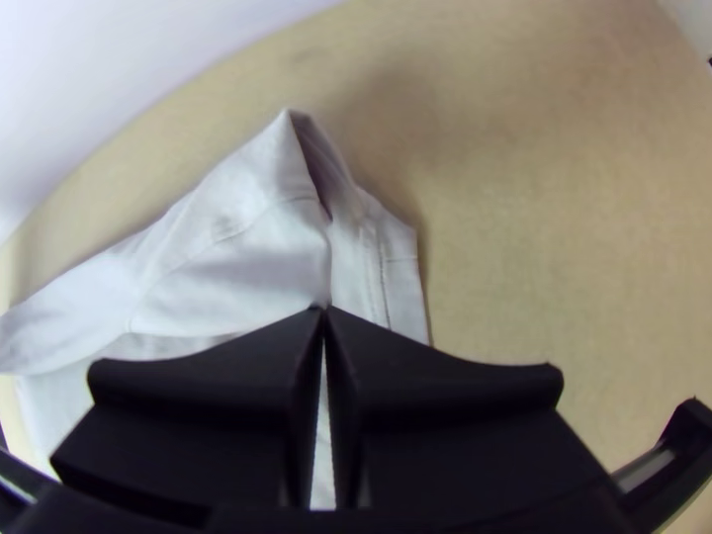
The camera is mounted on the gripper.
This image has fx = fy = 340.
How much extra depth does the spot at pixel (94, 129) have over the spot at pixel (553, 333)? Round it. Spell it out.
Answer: eleven centimetres
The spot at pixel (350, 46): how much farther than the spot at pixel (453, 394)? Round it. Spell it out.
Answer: sixteen centimetres
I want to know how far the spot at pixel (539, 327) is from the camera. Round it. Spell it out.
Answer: sixteen centimetres
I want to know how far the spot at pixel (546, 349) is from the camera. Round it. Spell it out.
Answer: sixteen centimetres
